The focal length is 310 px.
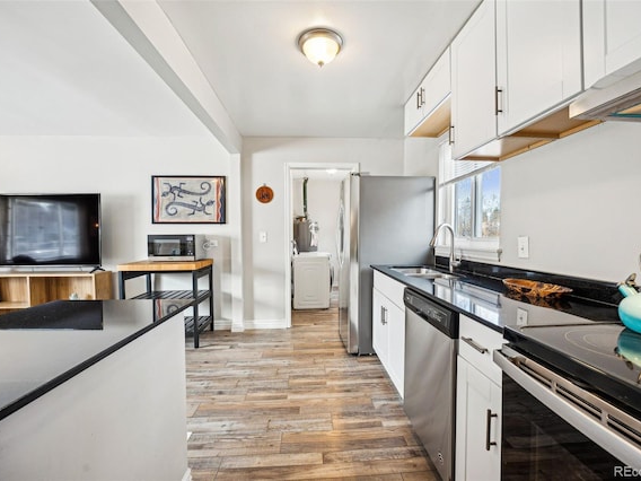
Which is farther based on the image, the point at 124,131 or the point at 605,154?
the point at 124,131

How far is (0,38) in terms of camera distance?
5.87ft

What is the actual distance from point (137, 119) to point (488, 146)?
10.4 feet

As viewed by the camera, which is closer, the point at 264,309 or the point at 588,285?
the point at 588,285

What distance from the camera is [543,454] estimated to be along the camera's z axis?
72 centimetres

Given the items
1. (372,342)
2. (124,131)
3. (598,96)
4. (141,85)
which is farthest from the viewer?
(124,131)

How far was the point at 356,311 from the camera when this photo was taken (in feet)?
9.42

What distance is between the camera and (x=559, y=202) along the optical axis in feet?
4.71

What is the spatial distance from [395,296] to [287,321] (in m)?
1.99

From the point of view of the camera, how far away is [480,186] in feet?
7.61

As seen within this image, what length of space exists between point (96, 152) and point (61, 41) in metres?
2.15

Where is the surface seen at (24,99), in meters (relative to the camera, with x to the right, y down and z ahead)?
(-2.51, -1.19, 2.64)

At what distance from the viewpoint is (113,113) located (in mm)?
2936

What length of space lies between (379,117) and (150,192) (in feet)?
9.04

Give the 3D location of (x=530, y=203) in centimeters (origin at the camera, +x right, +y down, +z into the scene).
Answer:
(113, -20, 161)

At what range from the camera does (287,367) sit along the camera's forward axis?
2.66m

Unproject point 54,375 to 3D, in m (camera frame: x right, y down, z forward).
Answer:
(-0.53, 0.27, 0.62)

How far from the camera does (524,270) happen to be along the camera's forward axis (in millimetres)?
1644

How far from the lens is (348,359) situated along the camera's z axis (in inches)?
110

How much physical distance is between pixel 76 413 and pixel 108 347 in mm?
161

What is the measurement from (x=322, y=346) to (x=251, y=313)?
1.08 meters

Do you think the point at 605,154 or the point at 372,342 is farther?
the point at 372,342

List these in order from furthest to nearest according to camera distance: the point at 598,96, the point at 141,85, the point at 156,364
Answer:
the point at 141,85 > the point at 156,364 > the point at 598,96
